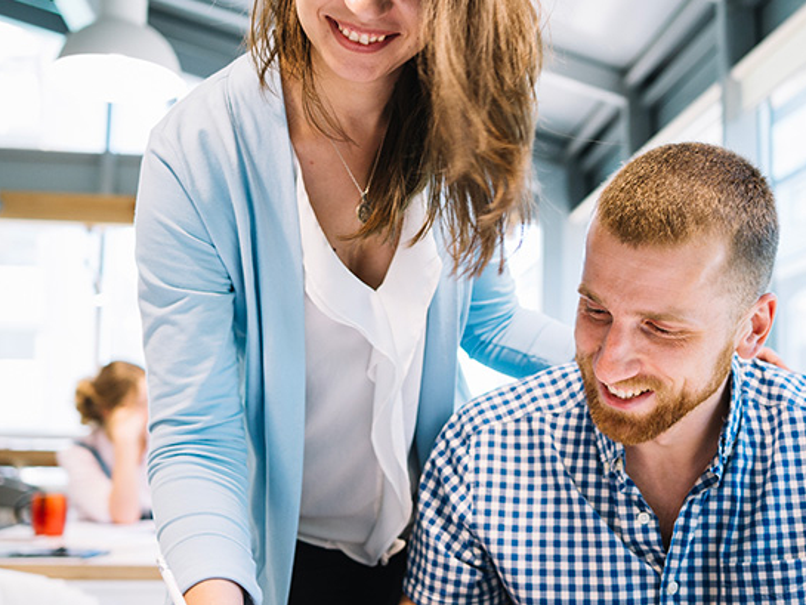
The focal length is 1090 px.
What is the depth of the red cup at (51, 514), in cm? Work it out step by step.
Edge pixels: (48, 492), (48, 537)
Actual span ≈ 12.1 cm
Span in pixels = 537 − 492 = 45 px
Depth = focal length × actual span / span in pixels = 1090 × 12.1 / 45 = 293.1 cm
